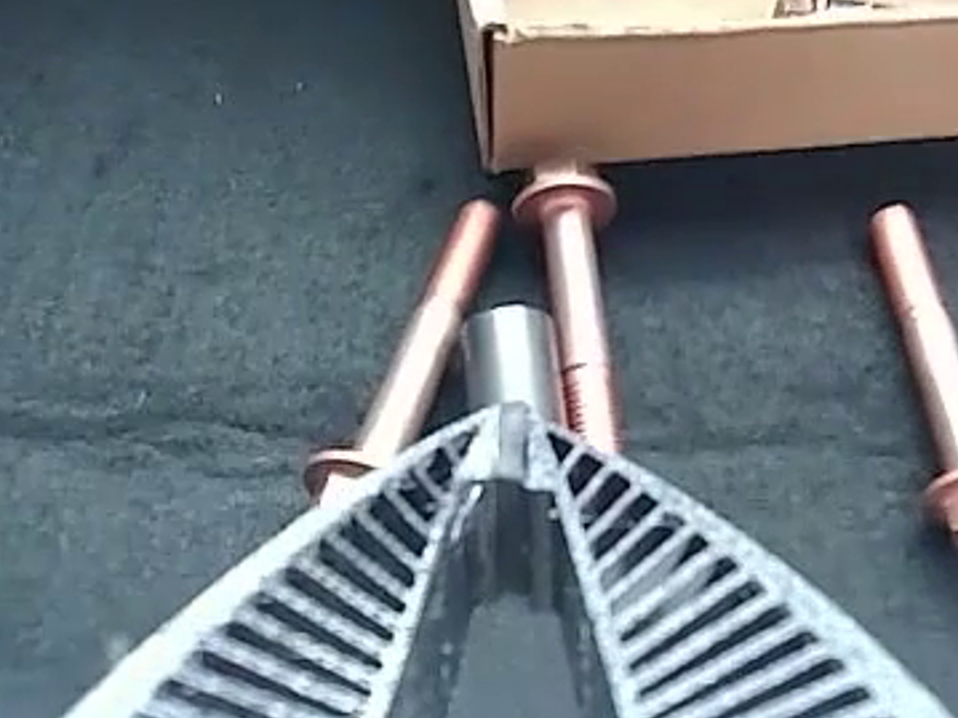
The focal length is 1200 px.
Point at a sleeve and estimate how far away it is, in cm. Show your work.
Location: (508, 356)
Edges: (465, 364), (556, 364)
Size in the image = 556 − 465 = 91 px
Actual size ≈ 1.9 cm
Distance = focal length × actual size / size in the image = 1200 × 1.9 / 91 = 25.1 cm
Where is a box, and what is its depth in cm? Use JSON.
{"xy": [828, 89], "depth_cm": 30.3}
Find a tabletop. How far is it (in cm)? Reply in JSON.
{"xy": [54, 148], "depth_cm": 30.4}
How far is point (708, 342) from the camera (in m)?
0.264
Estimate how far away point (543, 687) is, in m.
0.206
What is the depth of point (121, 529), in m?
0.226
